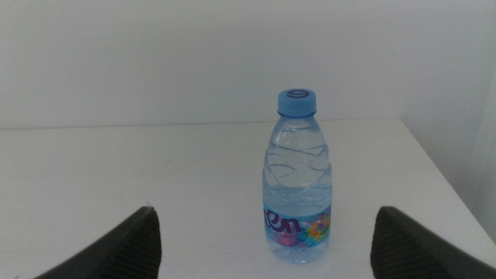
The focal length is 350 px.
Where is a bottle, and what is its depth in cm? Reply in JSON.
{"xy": [297, 167], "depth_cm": 29.8}
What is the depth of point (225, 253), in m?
0.35
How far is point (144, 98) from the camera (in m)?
0.63
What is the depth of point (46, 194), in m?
0.47
